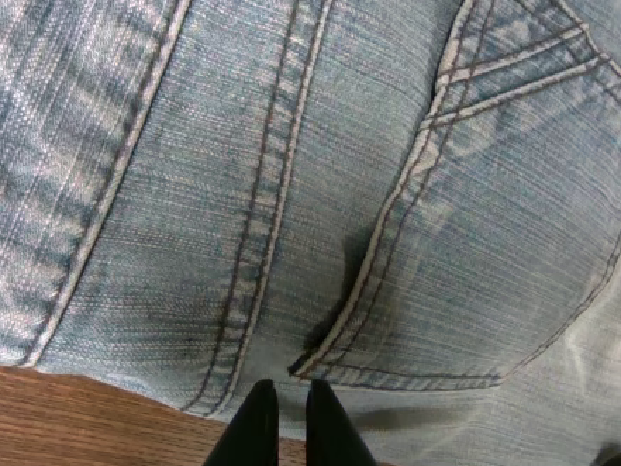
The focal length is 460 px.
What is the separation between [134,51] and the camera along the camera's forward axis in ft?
0.290

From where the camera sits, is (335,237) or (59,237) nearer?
(59,237)

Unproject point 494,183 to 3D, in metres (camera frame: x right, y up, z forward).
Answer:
(0.055, 0.015, 0.139)

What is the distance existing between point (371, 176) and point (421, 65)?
0.032 meters

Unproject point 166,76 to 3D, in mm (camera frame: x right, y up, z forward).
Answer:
(-29, 32, 92)

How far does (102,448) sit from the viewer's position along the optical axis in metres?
0.143

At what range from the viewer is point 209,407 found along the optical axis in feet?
0.388

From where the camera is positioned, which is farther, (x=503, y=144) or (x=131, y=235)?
(x=503, y=144)

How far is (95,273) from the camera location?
92 mm

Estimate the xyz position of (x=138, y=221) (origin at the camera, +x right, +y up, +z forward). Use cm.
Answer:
(-3.6, 0.2, 9.5)

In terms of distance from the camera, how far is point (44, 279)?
86mm

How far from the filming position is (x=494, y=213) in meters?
0.142

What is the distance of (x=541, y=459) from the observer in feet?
0.699

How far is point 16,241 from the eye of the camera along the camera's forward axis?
0.271 feet

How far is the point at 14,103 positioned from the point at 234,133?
42 millimetres

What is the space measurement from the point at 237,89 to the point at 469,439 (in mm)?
166

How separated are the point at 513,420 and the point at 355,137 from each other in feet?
0.488

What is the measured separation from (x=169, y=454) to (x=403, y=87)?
0.138 meters

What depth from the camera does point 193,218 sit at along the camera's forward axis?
0.330 feet

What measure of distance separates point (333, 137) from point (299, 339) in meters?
0.054

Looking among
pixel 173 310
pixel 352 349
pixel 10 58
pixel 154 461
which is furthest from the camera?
pixel 154 461

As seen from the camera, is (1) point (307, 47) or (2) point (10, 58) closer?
(2) point (10, 58)

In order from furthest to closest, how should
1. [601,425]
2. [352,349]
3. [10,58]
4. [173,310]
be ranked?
[601,425], [352,349], [173,310], [10,58]
